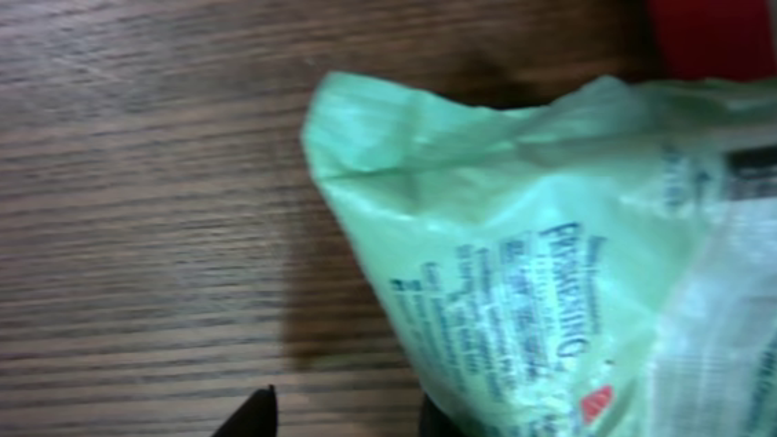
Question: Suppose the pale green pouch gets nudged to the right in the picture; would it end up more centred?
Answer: no

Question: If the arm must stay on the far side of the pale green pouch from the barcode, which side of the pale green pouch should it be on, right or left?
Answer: left

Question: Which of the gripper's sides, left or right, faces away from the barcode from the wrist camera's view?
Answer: left

